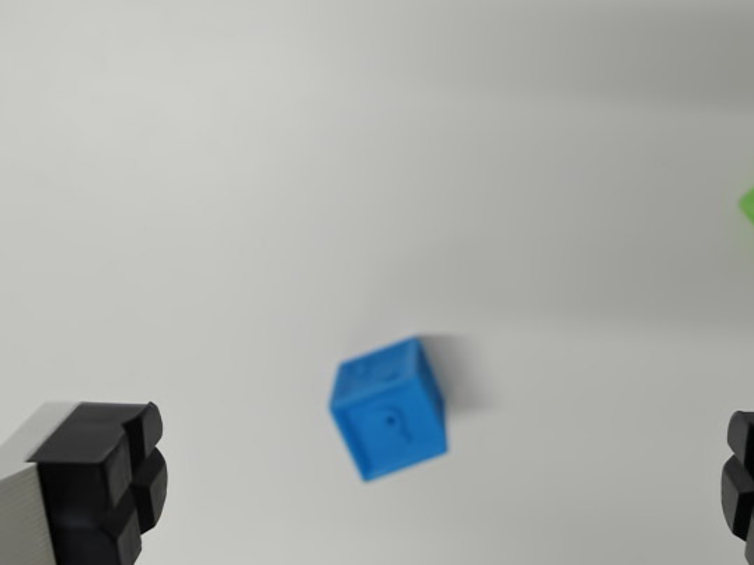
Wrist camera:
- the blue block aperture needed (m): 0.061
- the blue block depth estimate (m): 0.402
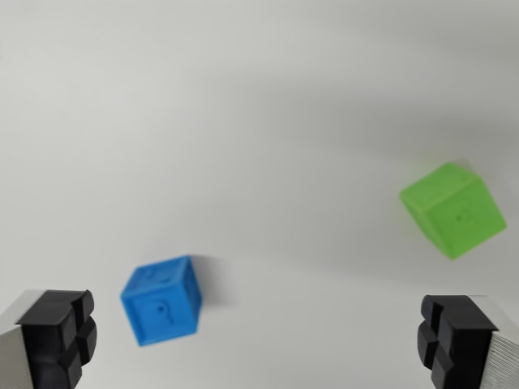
- the green plastic cube depth estimate (m): 0.336
